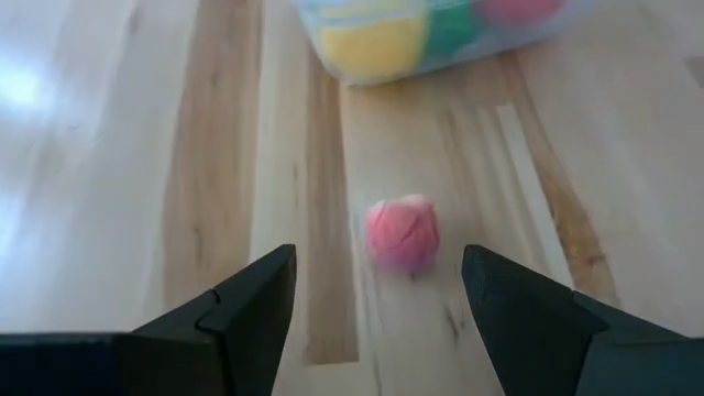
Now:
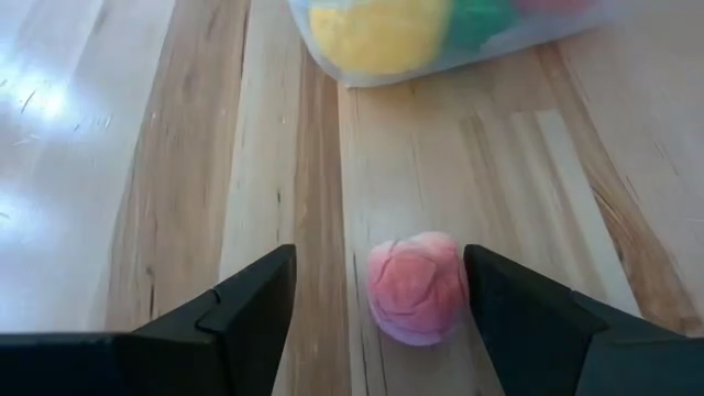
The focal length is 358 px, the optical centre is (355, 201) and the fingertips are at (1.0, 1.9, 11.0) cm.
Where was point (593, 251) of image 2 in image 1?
[533, 211]
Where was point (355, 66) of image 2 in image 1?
[355, 69]
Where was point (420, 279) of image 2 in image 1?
[405, 224]
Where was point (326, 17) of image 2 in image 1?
[334, 33]
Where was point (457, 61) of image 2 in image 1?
[434, 65]
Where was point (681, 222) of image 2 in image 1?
[597, 189]
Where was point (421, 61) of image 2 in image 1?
[407, 65]
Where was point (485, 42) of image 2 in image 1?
[457, 50]
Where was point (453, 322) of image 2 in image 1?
[429, 254]
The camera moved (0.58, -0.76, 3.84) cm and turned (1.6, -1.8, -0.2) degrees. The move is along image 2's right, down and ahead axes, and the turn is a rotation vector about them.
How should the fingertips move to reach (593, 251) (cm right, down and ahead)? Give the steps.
Match in image 1: (533, 211)
Lens distortion: small
Without the rotation = (533, 211) rotated by (-1.6, 1.8, 0.2) degrees = (547, 222)
Parallax in x = 547 - 593 = -46 px
Pixels from centre = 547 - 355 = 192 px
Depth = (focal length · move right - pixels from centre · move ahead) / parallax = (358 · 0.58 - 192 · 3.84) / (-46) = (207.64 - 737.28) / (-46) = -529.64 / (-46) = 11.5 cm
Right of the camera ≈ 7.8 cm
Down from the camera ≈ 1.6 cm
From the fingertips = (right, down, depth) - fingertips = (7.8, 1.6, 11.5) - (1.0, 1.9, 11.0) = (6.8, -0.3, 0.5) cm
Is that point where the fingertips would close? no
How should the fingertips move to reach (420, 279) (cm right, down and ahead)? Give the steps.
Match in image 1: (405, 224)
Lens distortion: small
Without the rotation = (405, 224) rotated by (-1.6, 1.8, 0.2) degrees = (417, 234)
Parallax in y = 234 - 279 = -45 px
Pixels from centre = 234 - 201 = 33 px
Depth = (focal length · move down - pixels from centre · move ahead) / parallax = (358 · (-0.76) - 33 · 3.84) / (-45) = (-272.08 - 126.72) / (-45) = -398.8 / (-45) = 8.9 cm
Right of the camera = (x - centre x) · depth / focal length = (420 - 355) · 8.9 / 358 = 1.6 cm
Down from the camera = (y - centre y) · depth / focal length = (279 - 201) · 8.9 / 358 = 1.9 cm
From the fingertips = (right, down, depth) - fingertips = (1.6, 1.9, 8.9) - (1.0, 1.9, 11.0) = (0.6, 0.0, -2.1) cm
Is that point where the fingertips would close? yes
